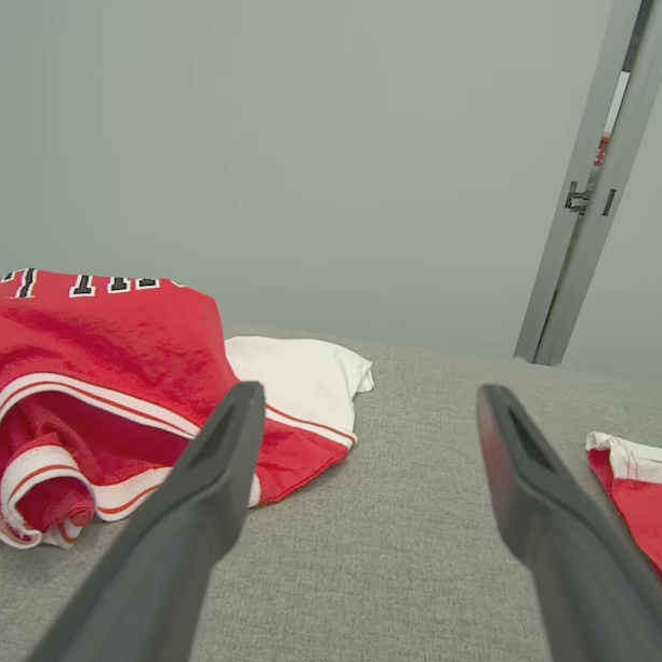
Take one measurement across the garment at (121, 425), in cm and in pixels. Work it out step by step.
Actual span ≈ 13.4 cm
Opposite edges: (114, 519), (134, 278)
Span in the image = √((134 - 114)² + (519 - 278)²) = 242 px
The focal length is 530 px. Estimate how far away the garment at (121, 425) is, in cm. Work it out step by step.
Distance = focal length × actual span / span in the image = 530 × 13.4 / 242 = 29.3 cm
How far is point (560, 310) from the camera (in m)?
0.776
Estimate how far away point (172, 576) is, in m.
0.069
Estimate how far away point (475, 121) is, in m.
0.666
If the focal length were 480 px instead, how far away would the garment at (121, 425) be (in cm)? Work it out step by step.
Distance = focal length × actual span / span in the image = 480 × 13.4 / 242 = 26.6 cm
